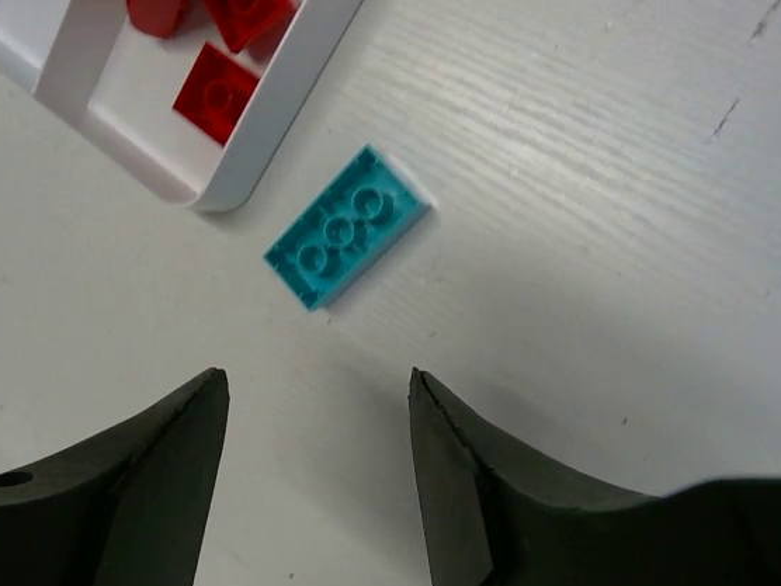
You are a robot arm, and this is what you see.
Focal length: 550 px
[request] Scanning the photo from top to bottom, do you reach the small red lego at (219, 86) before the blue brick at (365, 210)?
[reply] Yes.
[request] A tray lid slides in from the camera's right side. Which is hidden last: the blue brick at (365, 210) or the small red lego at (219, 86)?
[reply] The small red lego.
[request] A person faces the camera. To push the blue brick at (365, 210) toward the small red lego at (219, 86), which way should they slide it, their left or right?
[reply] Right.
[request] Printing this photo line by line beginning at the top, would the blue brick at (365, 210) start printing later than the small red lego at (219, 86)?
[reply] Yes.
